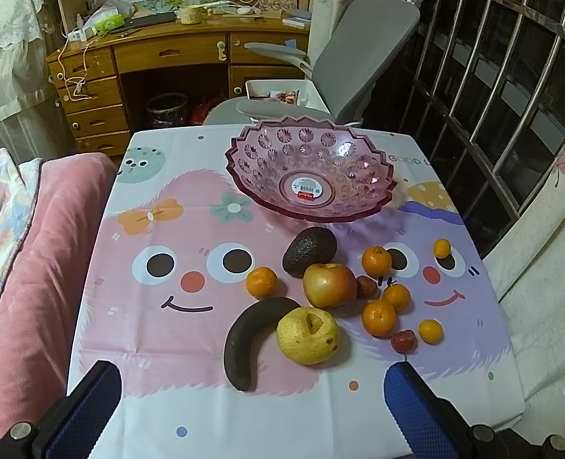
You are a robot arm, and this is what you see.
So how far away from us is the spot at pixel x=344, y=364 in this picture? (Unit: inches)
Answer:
Around 14.3 inches
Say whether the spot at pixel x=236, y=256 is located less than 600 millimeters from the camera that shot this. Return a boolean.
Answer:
True
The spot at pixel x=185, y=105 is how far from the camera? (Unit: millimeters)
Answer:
Around 1585 millimeters
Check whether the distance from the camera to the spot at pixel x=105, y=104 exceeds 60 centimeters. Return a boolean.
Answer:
True
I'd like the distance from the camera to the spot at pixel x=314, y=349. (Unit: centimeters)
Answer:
Around 32.2 centimeters
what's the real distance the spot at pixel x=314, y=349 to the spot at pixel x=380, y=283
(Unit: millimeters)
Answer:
Around 172 millimeters
